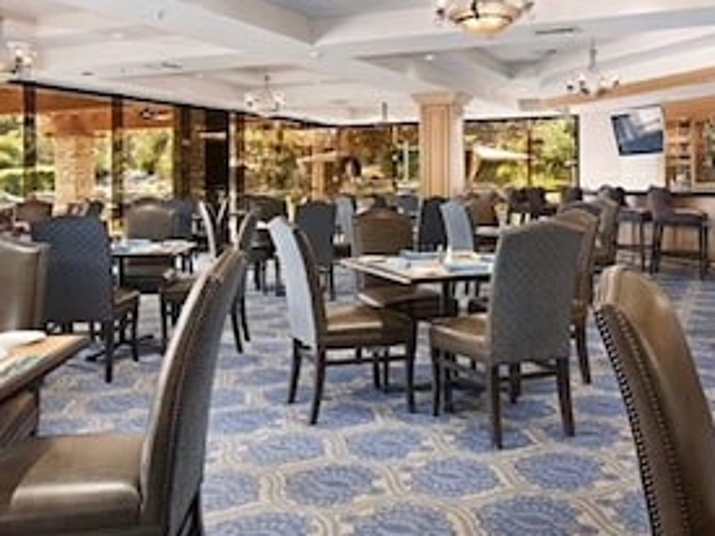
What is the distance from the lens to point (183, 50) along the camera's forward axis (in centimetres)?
912

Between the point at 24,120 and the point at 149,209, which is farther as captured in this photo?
the point at 24,120

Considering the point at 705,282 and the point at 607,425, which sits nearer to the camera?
the point at 607,425

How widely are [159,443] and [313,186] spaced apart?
17805 millimetres

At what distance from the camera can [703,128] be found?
1232cm

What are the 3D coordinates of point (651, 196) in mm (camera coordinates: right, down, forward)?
(3694, -913, 9723)

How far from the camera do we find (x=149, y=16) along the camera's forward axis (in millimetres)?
6765

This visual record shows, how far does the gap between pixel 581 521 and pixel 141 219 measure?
5770 millimetres

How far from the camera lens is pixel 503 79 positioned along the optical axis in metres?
12.9

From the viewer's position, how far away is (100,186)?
44.8 feet

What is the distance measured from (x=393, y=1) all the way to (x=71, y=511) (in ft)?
20.3

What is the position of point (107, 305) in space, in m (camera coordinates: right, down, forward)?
(-1.53, 0.21, 5.01)

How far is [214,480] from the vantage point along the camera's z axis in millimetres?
3486

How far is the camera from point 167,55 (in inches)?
368

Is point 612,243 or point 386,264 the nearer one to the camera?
point 386,264

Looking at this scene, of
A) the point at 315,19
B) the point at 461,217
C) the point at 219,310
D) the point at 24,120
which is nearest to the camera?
the point at 219,310

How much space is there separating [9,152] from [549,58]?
8.44m

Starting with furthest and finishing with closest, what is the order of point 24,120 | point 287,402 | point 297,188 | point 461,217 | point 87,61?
point 297,188
point 24,120
point 87,61
point 461,217
point 287,402

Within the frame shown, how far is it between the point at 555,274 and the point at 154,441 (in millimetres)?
2286

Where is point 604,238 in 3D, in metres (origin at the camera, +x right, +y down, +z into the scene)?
(2.15, -0.28, 6.79)

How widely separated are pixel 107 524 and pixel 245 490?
1.43 metres

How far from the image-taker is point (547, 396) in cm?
454

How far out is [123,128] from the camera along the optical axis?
13.7m
